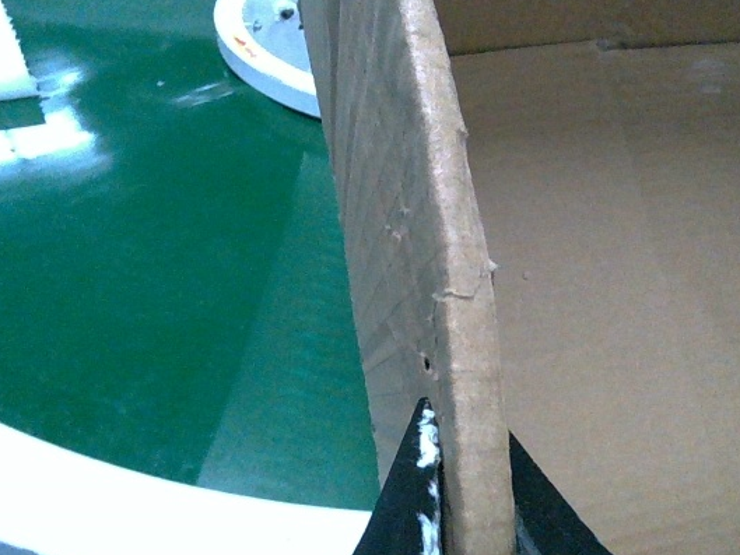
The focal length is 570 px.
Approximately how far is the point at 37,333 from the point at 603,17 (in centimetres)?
46.2

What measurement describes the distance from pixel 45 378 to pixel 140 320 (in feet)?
0.264

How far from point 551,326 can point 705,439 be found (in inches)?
3.40

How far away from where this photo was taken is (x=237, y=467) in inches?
15.47

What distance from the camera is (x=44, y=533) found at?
31.6 cm

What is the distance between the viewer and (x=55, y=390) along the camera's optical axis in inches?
16.92

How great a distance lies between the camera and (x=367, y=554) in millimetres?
63

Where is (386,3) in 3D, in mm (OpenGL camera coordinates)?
(3, 44, -92)

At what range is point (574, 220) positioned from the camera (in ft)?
0.943

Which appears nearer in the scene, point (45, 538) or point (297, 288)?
point (45, 538)

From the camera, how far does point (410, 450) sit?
0.075 m

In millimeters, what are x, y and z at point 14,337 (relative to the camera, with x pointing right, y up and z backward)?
(-280, -48, -460)

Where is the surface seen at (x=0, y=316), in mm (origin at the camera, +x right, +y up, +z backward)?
(-299, -32, -473)

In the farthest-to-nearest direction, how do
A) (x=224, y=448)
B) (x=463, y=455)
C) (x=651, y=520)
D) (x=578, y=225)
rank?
1. (x=224, y=448)
2. (x=578, y=225)
3. (x=651, y=520)
4. (x=463, y=455)

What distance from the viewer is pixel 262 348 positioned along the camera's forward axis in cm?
47.0

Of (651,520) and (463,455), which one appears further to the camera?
(651,520)

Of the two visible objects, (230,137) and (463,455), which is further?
(230,137)

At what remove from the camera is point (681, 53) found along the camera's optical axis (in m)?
0.324

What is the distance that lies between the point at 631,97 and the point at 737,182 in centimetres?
7.7

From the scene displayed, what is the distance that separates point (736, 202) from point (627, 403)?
0.465 feet

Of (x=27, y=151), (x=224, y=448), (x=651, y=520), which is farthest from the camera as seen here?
(x=27, y=151)

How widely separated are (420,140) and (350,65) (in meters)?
0.058

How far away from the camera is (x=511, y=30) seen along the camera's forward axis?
28.9 cm
